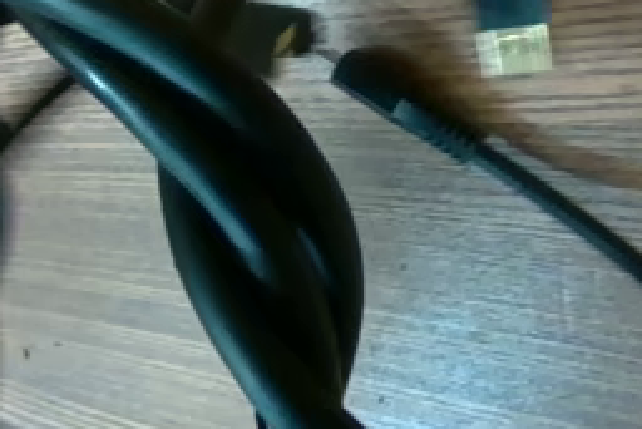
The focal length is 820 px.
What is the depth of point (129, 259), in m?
0.295
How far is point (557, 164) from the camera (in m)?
0.188
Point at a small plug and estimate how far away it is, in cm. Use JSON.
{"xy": [379, 79], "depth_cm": 20.2}
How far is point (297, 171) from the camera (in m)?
0.081
